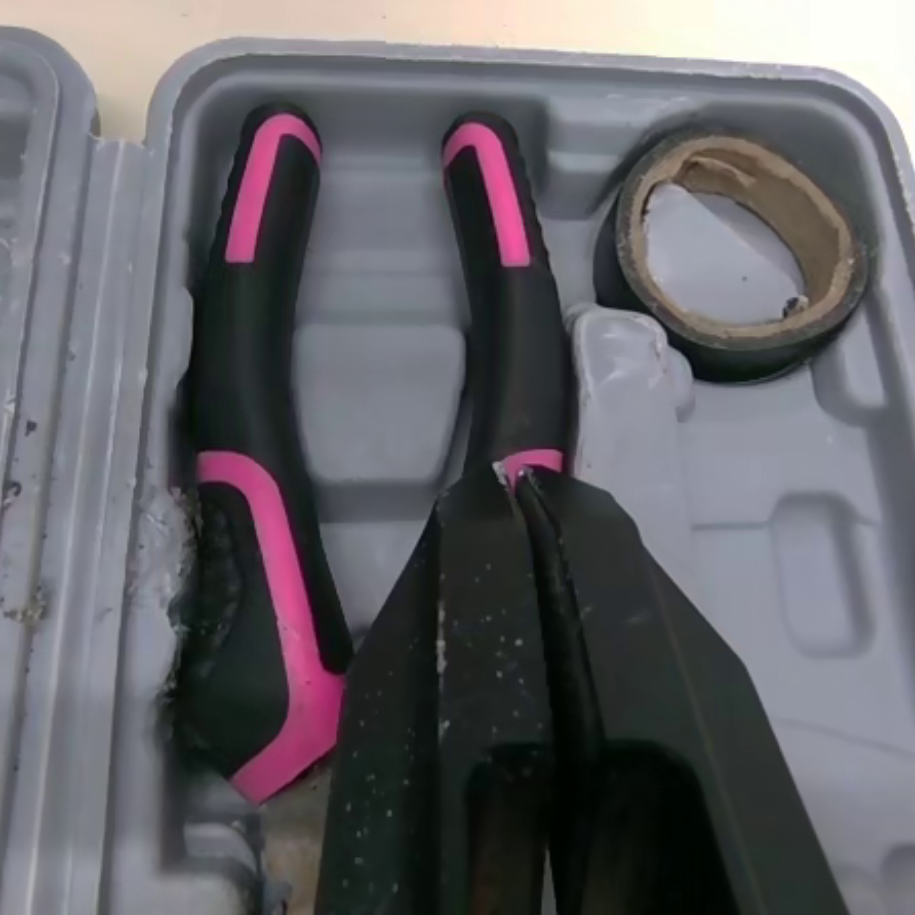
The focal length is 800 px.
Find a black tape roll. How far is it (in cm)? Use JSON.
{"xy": [741, 247], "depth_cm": 13.2}
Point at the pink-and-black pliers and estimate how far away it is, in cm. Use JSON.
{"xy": [257, 343], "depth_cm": 10.9}
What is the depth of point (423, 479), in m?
0.117
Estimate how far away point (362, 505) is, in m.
0.116
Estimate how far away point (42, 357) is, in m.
0.104
